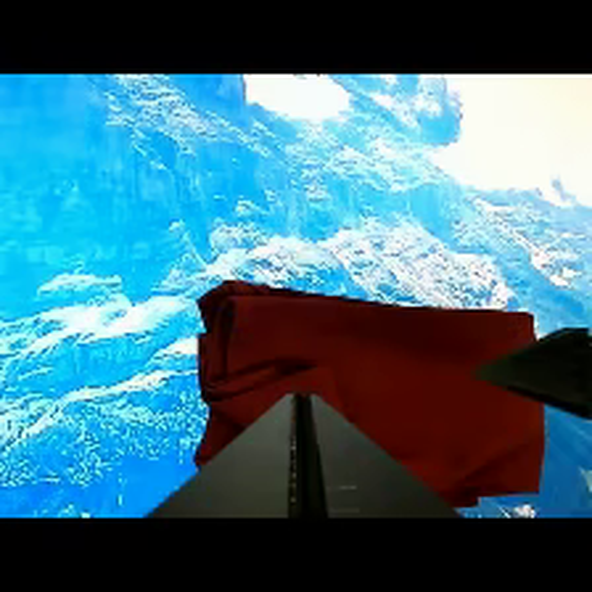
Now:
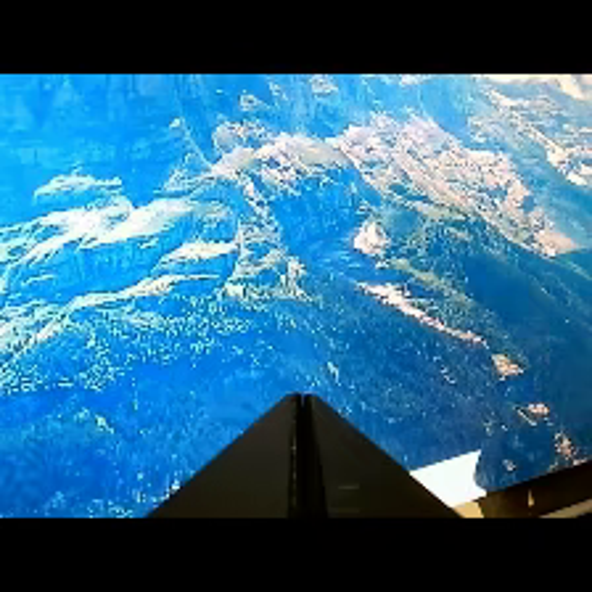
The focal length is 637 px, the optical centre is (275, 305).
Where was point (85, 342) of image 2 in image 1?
[76, 437]
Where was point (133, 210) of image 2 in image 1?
[131, 307]
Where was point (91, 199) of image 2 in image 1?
[91, 296]
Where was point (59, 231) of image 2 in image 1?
[59, 326]
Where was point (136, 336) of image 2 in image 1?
[125, 431]
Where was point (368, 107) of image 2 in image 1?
[359, 212]
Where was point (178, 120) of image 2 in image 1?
[177, 222]
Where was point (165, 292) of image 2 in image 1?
[156, 387]
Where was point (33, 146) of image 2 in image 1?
[40, 246]
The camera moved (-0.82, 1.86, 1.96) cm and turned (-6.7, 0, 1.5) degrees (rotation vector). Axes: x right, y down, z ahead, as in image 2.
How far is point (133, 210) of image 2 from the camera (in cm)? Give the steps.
Same point in image 1: (131, 307)
Lens distortion: small
Corrected for the turn = (131, 307) rotated by (6.7, 0, -1.5) degrees = (129, 236)
Shift in y = 236 - 210 = 26 px
Pixels from centre = 236 - 305 = -69 px
Depth = (focal length * move down - pixels from centre * move ahead) / shift = (637 * 1.86 - (-69) * 1.96) / 26 = (1184.82 - (-135.24)) / 26 = 1320.06 / 26 = 50.8 cm
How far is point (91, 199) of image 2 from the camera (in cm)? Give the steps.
Same point in image 1: (91, 296)
Lens distortion: small
Corrected for the turn = (91, 296) rotated by (6.7, 0, -1.5) degrees = (88, 226)
Shift in y = 226 - 199 = 27 px
Pixels from centre = 226 - 305 = -79 px
Depth = (focal length * move down - pixels from centre * move ahead) / shift = (637 * 1.86 - (-79) * 1.96) / 27 = (1184.82 - (-154.84)) / 27 = 1339.66 / 27 = 49.6 cm
